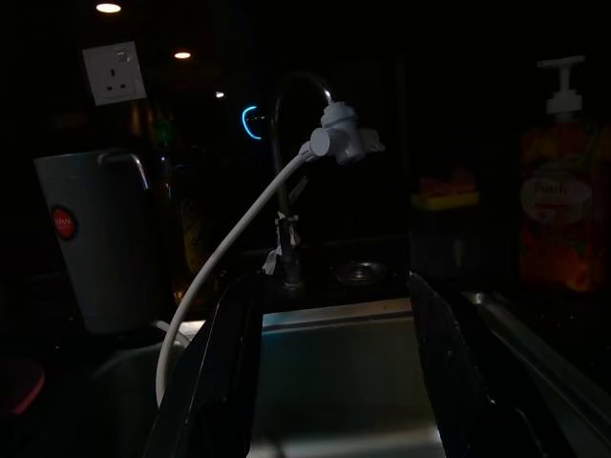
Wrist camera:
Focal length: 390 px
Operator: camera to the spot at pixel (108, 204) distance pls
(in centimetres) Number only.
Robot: 48.3
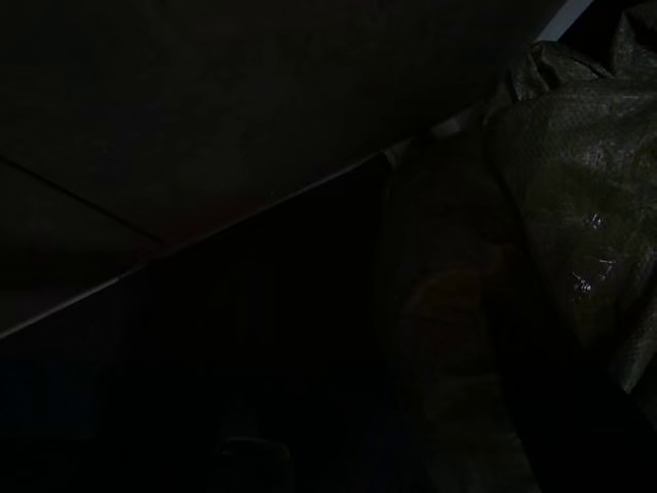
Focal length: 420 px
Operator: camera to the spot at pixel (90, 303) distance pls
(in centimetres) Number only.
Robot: 59.9
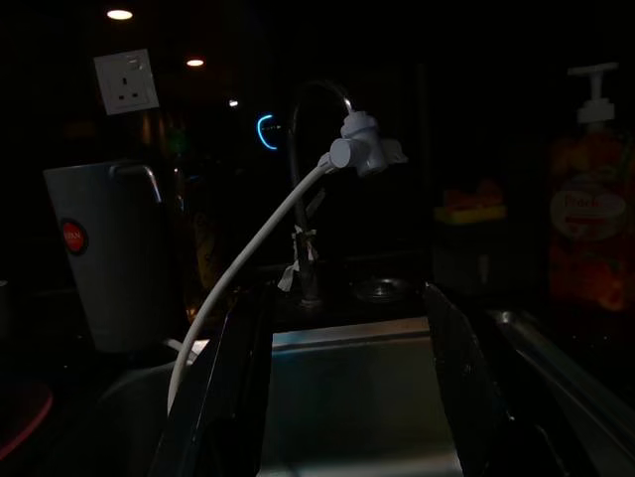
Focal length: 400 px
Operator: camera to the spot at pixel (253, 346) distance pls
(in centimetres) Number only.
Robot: 7.7
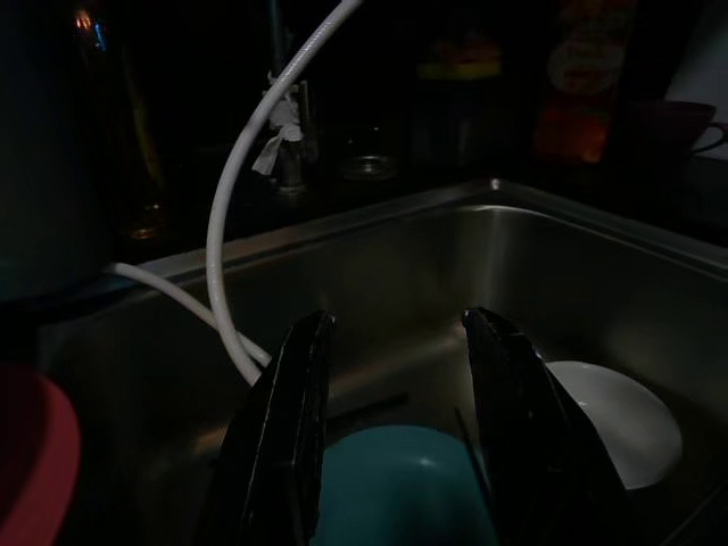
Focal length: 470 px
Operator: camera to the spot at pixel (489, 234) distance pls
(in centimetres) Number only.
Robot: 57.2
